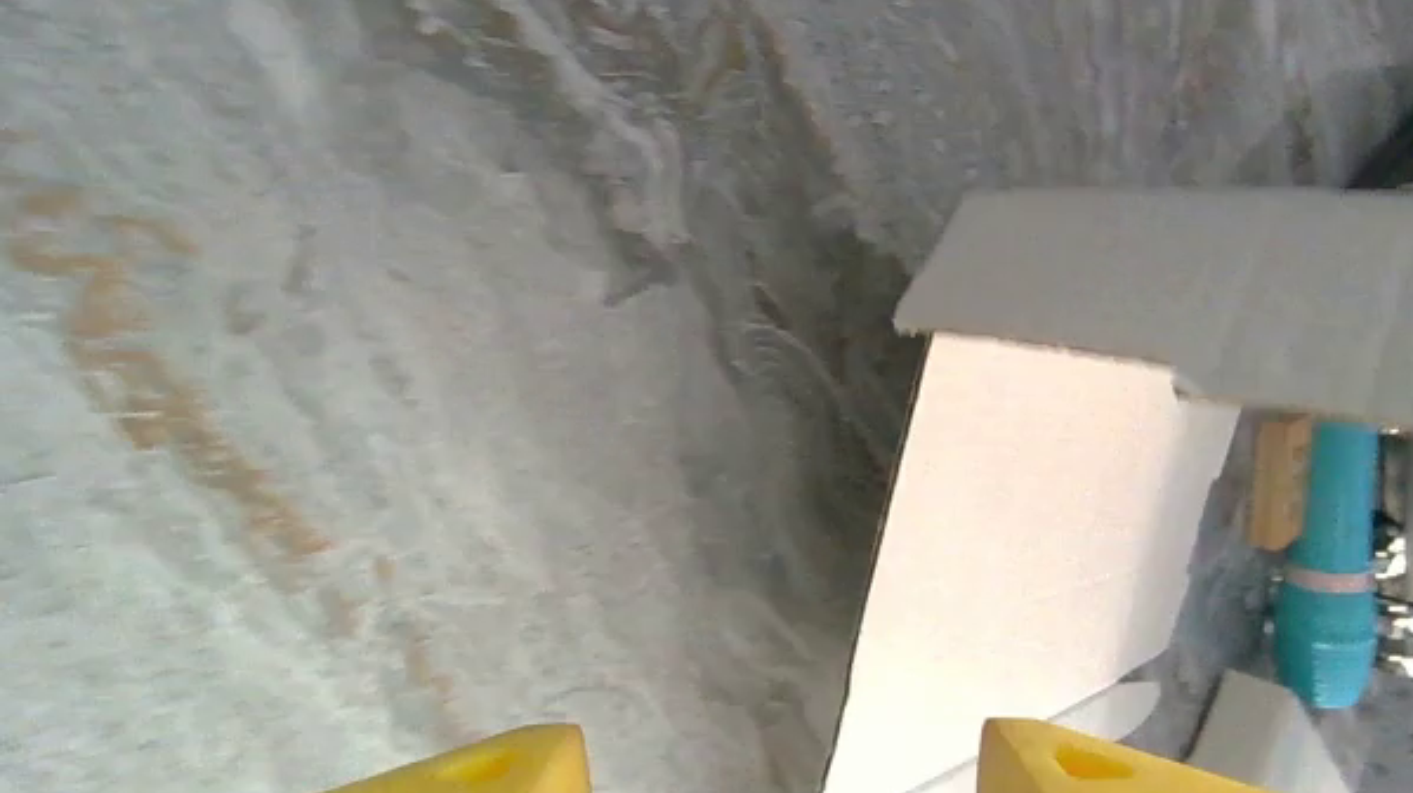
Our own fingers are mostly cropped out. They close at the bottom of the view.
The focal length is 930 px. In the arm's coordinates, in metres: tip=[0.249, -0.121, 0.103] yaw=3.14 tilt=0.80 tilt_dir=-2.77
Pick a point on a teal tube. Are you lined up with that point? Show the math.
Teal tube: at (1329, 610)
Spot straight below the gripper: (410, 559)
Offset right in the image ≈ 0.412 m
Offset up in the image ≈ -0.114 m
Image right, in the arm's axes = (cos(yaw), sin(yaw)) = (cos(3.14), sin(3.14)) = (-1.000, 0.002)
Image up, in the arm's axes = (-sin(yaw), cos(yaw)) = (-0.002, -1.000)
Move = offset right × image right + offset up × image up = 0.412 × (-1.000, 0.002) + (-0.114) × (-0.002, -1.000) = (-0.412, 0.115) m
Target = tip + move = (0.249, -0.121) + (-0.412, 0.115) = (-0.163, -0.006) m
Length of the move = √((-0.412)² + 0.115²) = 0.428 m
Lined up (within 0.02 m)? 0.428 ≥ 0.02, so no
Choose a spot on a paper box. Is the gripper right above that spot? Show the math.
Paper box: at (1102, 326)
Spot straight below the gripper: (410, 559)
Offset right in the image ≈ 0.088 m
Offset up in the image ≈ 0.038 m
Image right, in the arm's axes = (cos(yaw), sin(yaw)) = (cos(3.14), sin(3.14)) = (-1.000, 0.002)
Image up, in the arm's axes = (-sin(yaw), cos(yaw)) = (-0.002, -1.000)
Move = offset right × image right + offset up × image up = 0.088 × (-1.000, 0.002) + 0.038 × (-0.002, -1.000) = (-0.088, -0.038) m
Target = tip + move = (0.249, -0.121) + (-0.088, -0.038) = (0.161, -0.159) m
Length of the move = √((-0.088)² + (-0.038)²) = 0.096 m
Lined up (within 0.02 m)? 0.096 ≥ 0.02, so no
